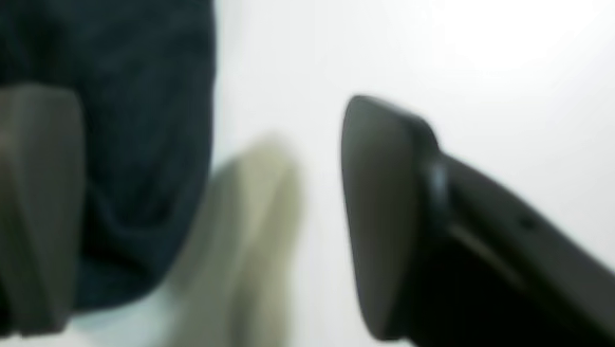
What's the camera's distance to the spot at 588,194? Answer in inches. Roughly 5.6 inches
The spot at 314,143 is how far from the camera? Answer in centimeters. Roughly 12.8 centimeters
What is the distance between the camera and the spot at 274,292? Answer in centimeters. Roughly 12.8 centimeters
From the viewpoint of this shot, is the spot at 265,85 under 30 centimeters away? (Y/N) Y
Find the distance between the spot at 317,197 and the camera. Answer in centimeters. Roughly 12.9 centimeters
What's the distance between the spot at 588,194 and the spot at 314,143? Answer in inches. Roughly 2.5 inches
